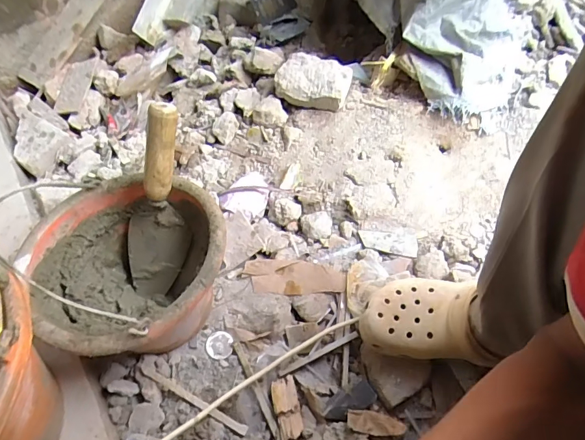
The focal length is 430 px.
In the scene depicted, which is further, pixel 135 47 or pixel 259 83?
pixel 135 47

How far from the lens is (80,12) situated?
38.03 inches

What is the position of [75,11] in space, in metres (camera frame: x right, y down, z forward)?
(-0.491, -0.470, 0.960)

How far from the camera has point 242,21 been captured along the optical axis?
1029mm

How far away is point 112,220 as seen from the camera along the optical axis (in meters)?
0.615

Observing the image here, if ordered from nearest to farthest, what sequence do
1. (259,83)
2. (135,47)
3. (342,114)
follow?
(342,114), (259,83), (135,47)

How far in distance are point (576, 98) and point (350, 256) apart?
434mm

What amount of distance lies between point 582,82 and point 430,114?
52.0 centimetres

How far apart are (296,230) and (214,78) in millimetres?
420

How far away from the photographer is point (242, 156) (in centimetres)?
83.4

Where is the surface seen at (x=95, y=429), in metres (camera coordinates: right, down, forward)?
(-0.228, 0.242, 0.492)

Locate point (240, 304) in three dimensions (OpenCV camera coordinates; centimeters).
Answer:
(-7.9, 12.9, 64.8)

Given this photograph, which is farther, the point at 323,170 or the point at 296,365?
the point at 323,170

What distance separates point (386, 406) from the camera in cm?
55.4

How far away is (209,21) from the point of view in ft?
3.462

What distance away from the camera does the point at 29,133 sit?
0.845m

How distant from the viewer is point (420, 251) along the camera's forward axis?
0.686 metres

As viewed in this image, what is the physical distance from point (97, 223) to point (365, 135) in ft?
1.569

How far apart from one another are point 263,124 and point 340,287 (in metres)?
0.367

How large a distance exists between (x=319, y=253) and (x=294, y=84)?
1.102 ft

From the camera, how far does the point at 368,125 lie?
79.6 cm

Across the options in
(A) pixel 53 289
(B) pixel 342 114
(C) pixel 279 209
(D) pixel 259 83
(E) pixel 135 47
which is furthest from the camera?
(E) pixel 135 47
